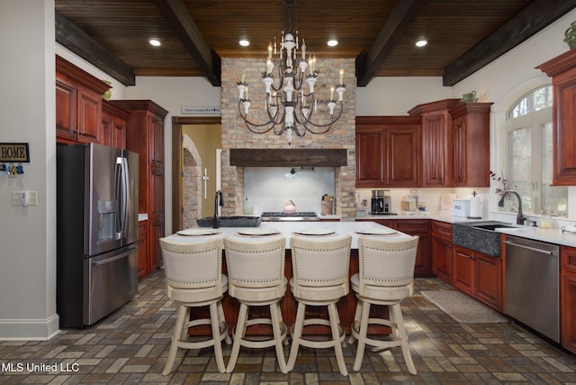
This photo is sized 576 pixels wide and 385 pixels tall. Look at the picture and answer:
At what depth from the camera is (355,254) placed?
285 cm

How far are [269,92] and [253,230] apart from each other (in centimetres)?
119

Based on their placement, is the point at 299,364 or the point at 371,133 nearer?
the point at 299,364

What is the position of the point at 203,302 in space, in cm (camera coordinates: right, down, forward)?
(-59, 76, 231)

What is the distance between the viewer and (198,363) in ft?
8.14

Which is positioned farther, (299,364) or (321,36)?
(321,36)

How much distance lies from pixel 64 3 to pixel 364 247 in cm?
398

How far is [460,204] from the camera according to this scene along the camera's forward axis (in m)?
4.78

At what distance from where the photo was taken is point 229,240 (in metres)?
2.28

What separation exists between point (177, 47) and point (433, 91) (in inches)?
168

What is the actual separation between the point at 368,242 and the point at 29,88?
125 inches

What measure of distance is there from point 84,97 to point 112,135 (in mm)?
1017

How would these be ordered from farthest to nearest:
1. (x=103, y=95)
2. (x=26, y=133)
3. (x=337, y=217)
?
(x=337, y=217) → (x=103, y=95) → (x=26, y=133)

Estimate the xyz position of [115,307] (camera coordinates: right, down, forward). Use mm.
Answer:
(-1790, 1187, 3457)

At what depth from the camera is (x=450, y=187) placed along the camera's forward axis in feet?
16.4

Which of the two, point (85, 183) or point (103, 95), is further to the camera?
point (103, 95)

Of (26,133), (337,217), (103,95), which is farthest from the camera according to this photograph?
(337,217)

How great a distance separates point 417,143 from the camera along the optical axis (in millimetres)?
5418

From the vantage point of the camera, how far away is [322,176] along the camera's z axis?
5.75m

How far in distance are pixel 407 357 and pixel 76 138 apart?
3742mm

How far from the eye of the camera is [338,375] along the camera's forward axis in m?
2.31

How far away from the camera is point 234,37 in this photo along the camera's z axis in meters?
4.50

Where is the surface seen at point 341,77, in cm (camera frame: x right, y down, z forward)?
(45, -96, 279)
